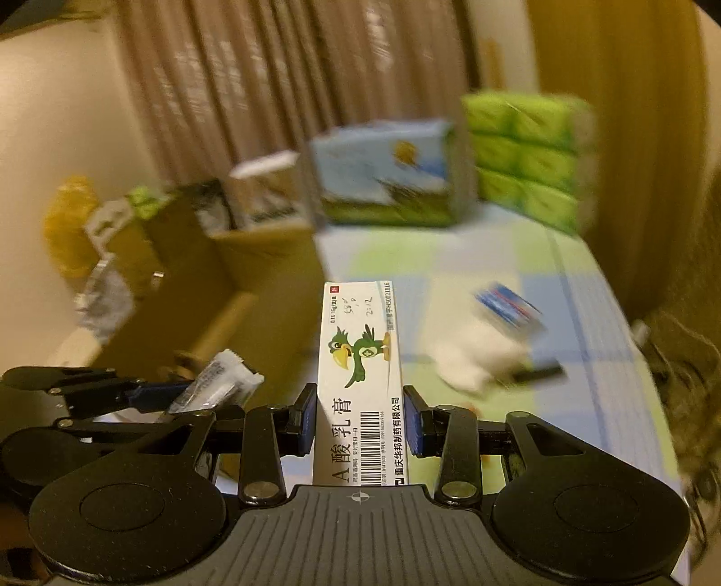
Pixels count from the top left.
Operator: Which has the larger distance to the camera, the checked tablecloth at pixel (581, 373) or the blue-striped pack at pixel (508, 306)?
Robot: The blue-striped pack
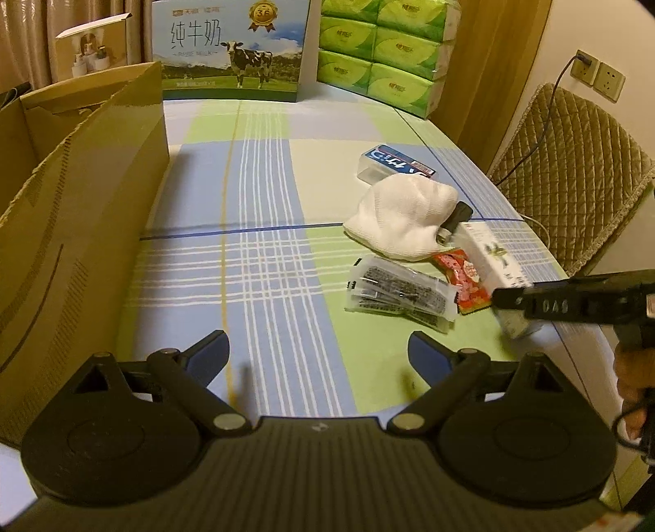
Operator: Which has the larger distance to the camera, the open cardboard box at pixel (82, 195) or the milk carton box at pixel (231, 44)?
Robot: The milk carton box
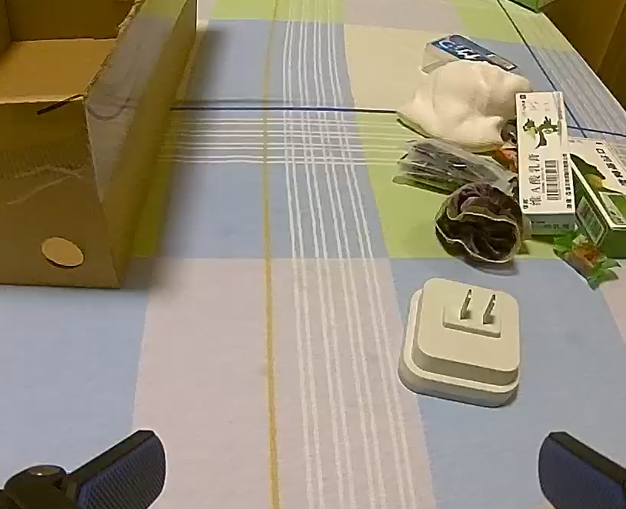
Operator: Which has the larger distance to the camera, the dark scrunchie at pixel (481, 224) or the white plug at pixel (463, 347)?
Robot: The dark scrunchie
